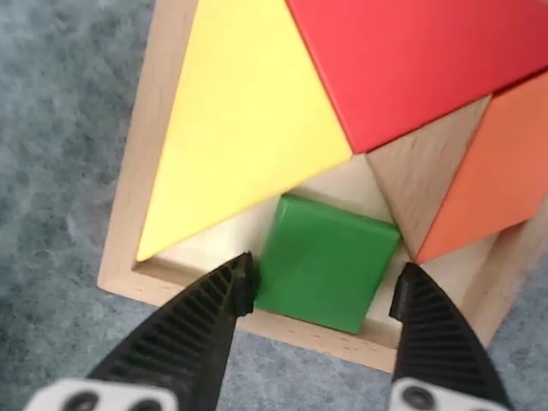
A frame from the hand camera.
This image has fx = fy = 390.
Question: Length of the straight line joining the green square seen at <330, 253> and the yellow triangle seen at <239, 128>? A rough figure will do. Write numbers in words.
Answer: Forty-three millimetres

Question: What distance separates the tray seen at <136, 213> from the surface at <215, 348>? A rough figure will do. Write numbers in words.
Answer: Forty-four millimetres

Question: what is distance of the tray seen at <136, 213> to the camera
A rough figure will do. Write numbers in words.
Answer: One hundred nine millimetres

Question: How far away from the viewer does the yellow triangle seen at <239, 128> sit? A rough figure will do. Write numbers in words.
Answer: One hundred one millimetres

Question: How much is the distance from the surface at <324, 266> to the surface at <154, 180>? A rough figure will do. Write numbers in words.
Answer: Fifty-three millimetres

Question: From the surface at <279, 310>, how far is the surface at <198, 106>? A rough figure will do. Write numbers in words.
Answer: Sixty-three millimetres

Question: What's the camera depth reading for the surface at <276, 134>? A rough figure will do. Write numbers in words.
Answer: One hundred one millimetres

